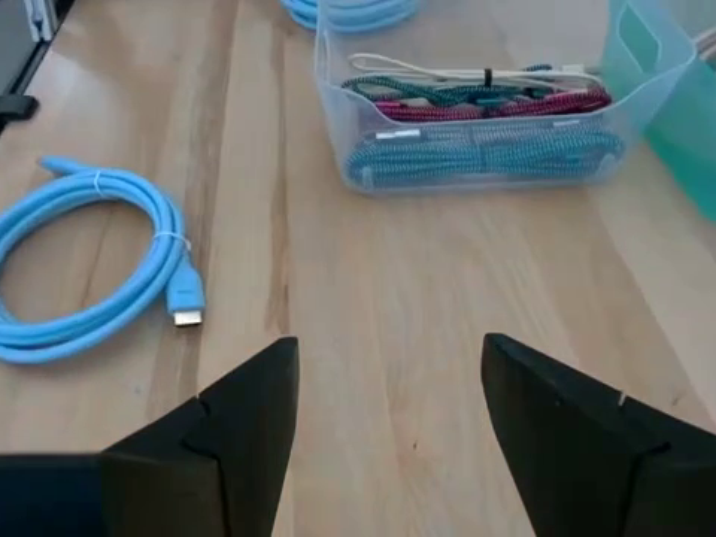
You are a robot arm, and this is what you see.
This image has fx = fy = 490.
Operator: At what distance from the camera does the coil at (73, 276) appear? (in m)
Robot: 0.287 m
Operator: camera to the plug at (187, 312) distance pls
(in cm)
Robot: 25.9 cm
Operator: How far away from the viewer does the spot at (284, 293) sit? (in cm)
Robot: 27.4 cm
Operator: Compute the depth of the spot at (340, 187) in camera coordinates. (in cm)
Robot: 32.3 cm
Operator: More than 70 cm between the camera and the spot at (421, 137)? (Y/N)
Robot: N
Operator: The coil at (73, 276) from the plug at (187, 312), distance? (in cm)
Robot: 8.8 cm
